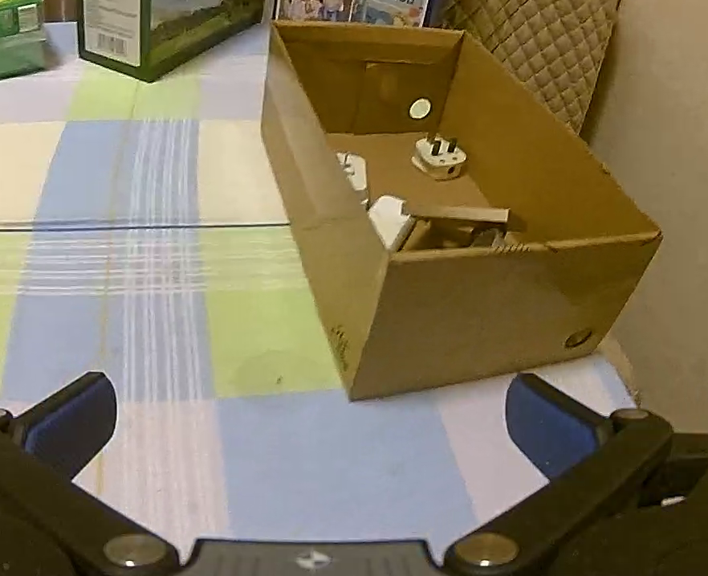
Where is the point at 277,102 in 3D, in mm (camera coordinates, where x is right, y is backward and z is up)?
(-67, -510, 164)

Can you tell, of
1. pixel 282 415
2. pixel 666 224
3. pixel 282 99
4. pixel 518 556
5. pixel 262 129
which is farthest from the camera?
pixel 666 224

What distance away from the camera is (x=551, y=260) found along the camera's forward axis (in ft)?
1.156

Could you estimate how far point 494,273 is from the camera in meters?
0.343

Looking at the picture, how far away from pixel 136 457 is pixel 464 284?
0.722 feet

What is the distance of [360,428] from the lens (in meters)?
0.386

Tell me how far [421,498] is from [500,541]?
311 mm

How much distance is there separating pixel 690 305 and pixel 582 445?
0.960 metres

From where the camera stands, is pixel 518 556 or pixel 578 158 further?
pixel 578 158

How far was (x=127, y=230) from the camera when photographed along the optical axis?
1.559 ft

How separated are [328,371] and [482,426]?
0.375 ft

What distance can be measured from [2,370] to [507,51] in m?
0.848

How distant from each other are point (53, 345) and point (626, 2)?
1075 mm

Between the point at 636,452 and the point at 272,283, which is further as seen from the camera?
the point at 272,283

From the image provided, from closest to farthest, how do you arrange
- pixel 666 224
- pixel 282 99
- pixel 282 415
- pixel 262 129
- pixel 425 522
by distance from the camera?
1. pixel 425 522
2. pixel 282 415
3. pixel 282 99
4. pixel 262 129
5. pixel 666 224

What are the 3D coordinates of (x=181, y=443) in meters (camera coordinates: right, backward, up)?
(-0.105, -0.352, -0.097)

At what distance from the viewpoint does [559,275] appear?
1.198ft

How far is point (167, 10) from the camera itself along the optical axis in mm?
613

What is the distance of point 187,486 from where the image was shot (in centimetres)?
33.3

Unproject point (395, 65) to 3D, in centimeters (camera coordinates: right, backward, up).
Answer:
(4.5, -59.2, 22.9)

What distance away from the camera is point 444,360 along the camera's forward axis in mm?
395

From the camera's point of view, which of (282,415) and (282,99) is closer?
(282,415)

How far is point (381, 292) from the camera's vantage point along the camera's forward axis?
1.071 ft
